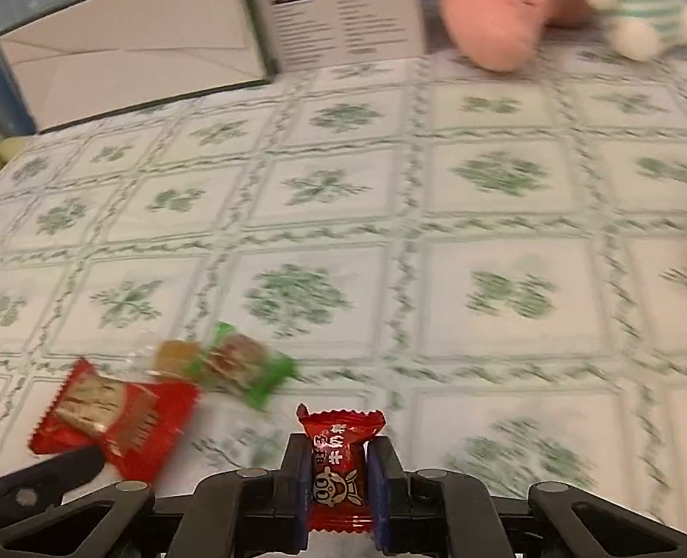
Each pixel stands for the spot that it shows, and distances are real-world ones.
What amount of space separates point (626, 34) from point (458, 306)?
29.0 cm

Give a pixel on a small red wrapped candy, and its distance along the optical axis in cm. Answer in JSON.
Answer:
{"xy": [340, 472], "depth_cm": 12.8}

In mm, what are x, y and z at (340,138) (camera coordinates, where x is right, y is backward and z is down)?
(-2, -362, -94)

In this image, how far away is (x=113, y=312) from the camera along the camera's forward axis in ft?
0.940

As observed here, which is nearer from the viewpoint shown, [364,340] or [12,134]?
[364,340]

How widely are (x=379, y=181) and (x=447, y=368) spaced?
13.6 centimetres

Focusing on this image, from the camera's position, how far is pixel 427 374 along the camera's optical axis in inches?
8.62

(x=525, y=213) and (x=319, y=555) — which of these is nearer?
(x=319, y=555)

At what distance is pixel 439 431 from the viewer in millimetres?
199

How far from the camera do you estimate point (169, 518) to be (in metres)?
0.082

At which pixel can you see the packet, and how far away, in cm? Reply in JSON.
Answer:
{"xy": [112, 413], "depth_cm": 20.0}

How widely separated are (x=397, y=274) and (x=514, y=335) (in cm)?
6.5

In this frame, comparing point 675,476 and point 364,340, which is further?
point 364,340

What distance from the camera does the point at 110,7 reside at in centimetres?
42.4

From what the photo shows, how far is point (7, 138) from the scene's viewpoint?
3.925ft

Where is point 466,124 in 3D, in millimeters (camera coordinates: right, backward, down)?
(80, -345, -101)

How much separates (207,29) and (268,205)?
0.717 feet

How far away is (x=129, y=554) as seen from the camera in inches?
2.80

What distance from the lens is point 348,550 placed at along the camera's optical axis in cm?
17.3
